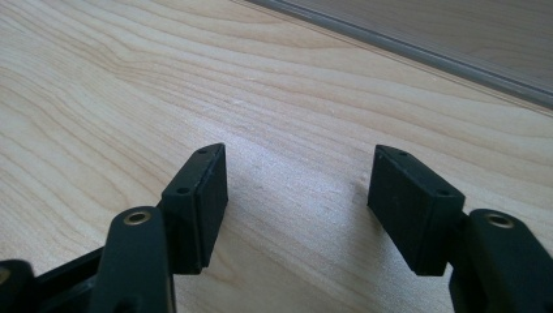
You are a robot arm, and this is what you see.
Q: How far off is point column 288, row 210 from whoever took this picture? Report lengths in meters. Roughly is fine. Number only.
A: 0.11
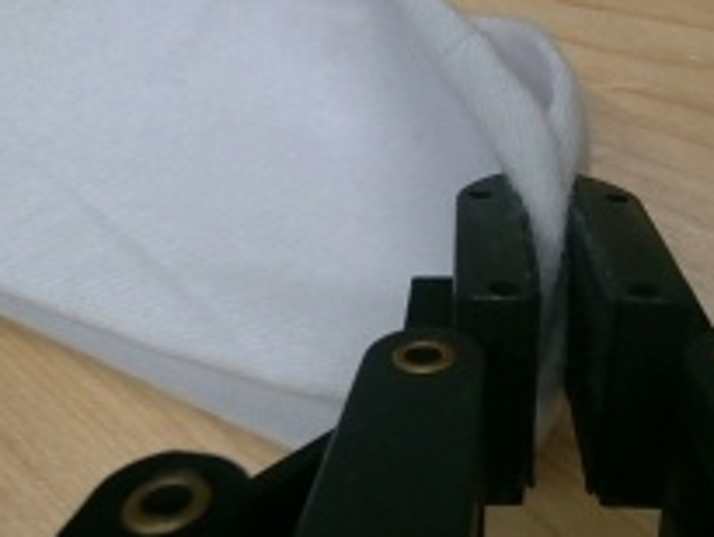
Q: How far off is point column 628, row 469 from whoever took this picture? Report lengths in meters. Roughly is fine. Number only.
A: 0.08
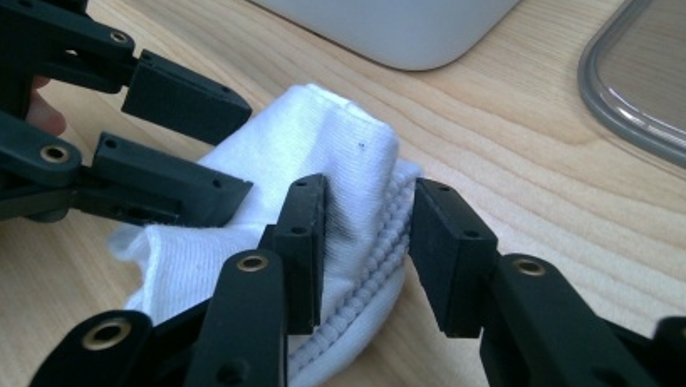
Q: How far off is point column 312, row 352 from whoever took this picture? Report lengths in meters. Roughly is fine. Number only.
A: 0.09
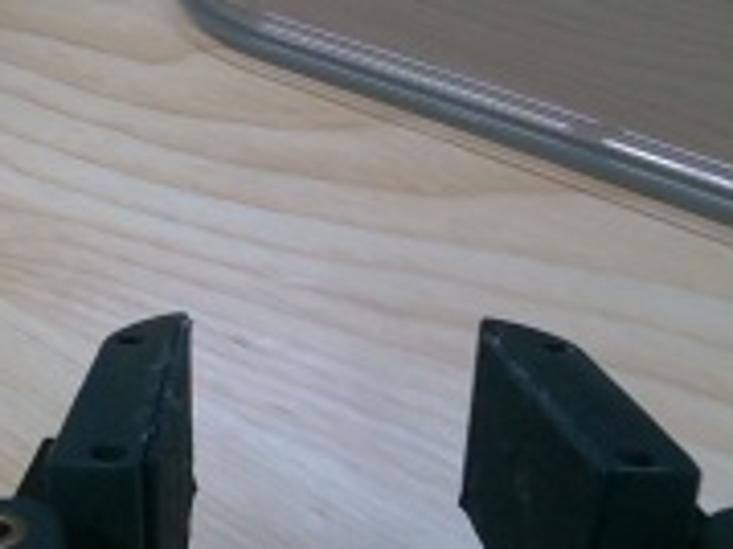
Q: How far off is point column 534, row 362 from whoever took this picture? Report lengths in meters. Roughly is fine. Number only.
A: 0.09
